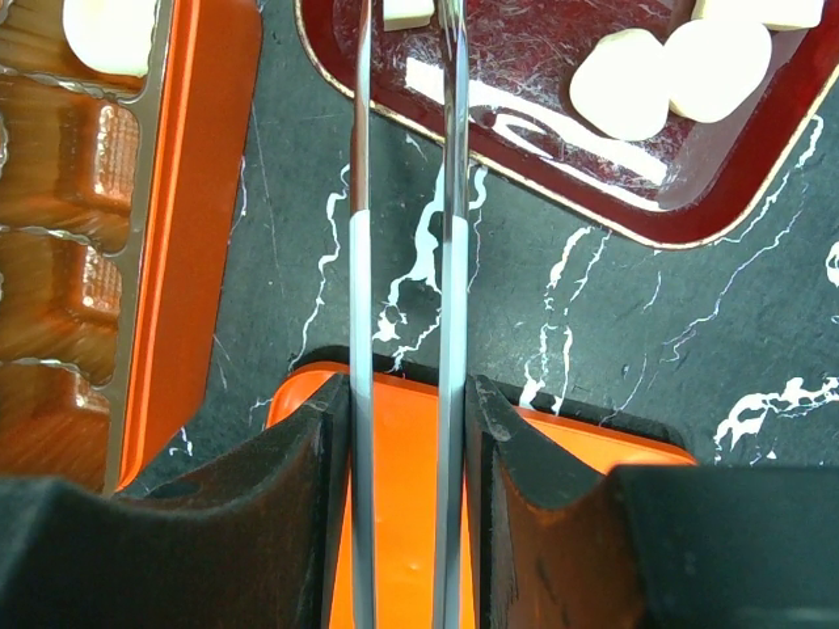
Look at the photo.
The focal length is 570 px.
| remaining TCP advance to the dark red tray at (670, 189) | 8.7cm. |
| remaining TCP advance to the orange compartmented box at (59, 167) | 7.6cm. |
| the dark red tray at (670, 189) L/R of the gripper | Right. |
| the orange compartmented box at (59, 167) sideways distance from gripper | Left 11.5cm. |
